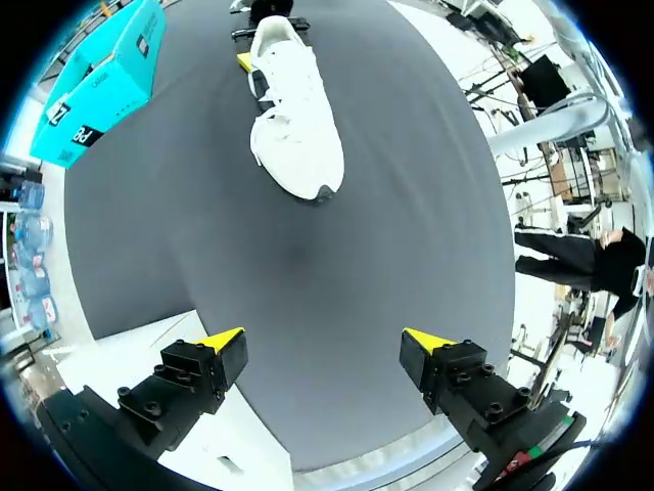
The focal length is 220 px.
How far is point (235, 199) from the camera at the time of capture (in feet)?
0.89

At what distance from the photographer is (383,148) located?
0.31 meters

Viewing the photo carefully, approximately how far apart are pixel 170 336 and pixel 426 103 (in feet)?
1.83

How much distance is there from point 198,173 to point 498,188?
0.60 m

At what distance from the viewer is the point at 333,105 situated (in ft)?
0.95

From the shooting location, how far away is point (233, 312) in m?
0.28

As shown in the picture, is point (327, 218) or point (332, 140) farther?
point (327, 218)

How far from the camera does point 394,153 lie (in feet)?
1.03

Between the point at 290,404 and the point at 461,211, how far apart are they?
0.47m

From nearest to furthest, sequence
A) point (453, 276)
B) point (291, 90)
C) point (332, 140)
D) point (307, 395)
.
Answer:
point (291, 90)
point (332, 140)
point (307, 395)
point (453, 276)

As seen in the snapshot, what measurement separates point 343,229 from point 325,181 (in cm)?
8.6

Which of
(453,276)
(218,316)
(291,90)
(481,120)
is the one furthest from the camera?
(481,120)

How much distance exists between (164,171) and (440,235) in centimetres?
46.7

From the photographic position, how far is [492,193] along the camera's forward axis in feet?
1.21

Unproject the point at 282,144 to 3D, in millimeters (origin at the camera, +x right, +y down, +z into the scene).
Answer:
(-49, -123, 225)

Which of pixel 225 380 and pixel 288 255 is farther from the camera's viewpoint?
pixel 288 255

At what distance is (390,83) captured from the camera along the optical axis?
0.31 metres

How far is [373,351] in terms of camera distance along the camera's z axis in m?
0.32

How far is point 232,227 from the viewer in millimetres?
274

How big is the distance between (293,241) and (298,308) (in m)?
0.09

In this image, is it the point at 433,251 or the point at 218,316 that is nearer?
the point at 218,316

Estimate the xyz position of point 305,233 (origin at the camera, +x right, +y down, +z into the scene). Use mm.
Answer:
(-27, -23, 293)

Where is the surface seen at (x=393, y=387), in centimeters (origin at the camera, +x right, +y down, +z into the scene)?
(13.2, 26.1, 33.9)
